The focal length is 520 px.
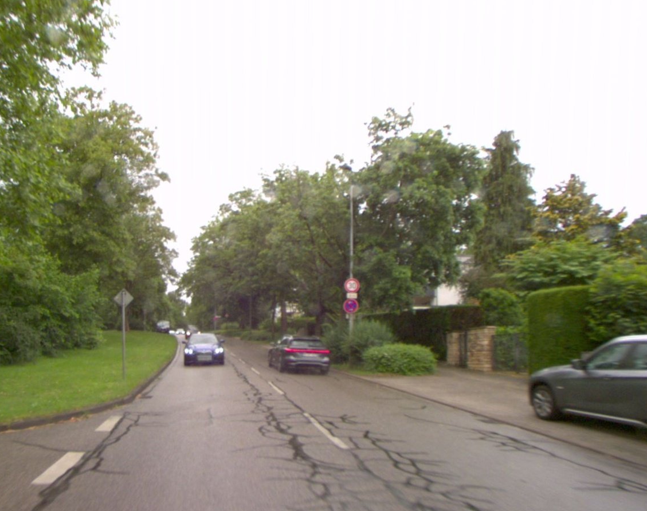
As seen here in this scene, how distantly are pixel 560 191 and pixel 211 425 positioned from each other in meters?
38.9

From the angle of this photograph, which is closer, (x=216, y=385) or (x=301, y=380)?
(x=216, y=385)

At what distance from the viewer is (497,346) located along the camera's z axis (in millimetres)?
19787

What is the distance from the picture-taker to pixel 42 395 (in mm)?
11054

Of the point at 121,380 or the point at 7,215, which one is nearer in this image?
the point at 7,215

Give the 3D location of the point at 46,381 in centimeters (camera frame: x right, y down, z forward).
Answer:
(-797, 352, 1336)

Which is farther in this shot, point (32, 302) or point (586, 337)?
point (32, 302)

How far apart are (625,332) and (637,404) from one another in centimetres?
679

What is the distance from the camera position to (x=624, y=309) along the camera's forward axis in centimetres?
1437

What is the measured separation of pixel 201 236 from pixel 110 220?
85.2 ft

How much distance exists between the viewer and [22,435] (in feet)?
24.2

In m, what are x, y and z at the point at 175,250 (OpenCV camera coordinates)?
(-16.14, -0.71, 54.44)

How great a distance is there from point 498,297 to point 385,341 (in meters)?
6.09

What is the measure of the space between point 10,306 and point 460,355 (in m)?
20.3

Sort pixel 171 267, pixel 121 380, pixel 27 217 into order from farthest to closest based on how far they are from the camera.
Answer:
pixel 171 267, pixel 121 380, pixel 27 217

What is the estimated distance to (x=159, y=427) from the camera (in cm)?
860

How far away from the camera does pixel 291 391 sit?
44.6ft

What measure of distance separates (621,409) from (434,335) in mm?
16313

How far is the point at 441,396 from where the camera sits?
14120 millimetres

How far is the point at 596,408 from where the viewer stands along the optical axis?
8.97 m

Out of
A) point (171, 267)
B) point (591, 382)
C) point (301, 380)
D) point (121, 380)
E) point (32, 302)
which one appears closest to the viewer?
point (591, 382)

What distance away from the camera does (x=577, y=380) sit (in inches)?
373

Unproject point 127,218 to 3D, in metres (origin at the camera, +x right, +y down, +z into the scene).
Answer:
(-15.18, -2.93, 38.57)
